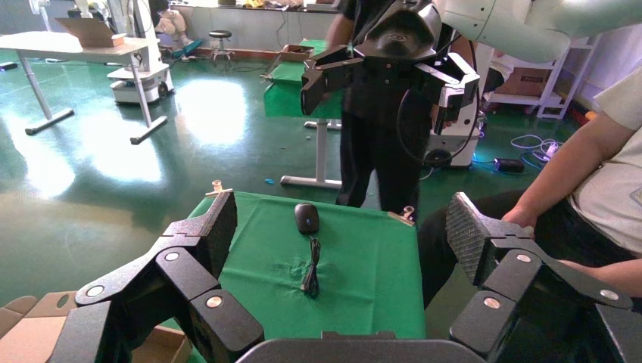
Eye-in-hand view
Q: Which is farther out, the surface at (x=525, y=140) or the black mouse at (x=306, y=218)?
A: The surface at (x=525, y=140)
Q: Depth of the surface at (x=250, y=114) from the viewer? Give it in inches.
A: Approximately 127.4 in
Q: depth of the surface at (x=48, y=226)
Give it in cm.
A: Approximately 178.9 cm
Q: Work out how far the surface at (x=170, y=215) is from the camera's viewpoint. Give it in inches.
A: Approximately 75.9 in
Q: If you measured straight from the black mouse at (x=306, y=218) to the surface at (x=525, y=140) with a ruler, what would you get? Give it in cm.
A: Approximately 297.3 cm
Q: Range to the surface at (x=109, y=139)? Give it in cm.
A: Approximately 264.3 cm
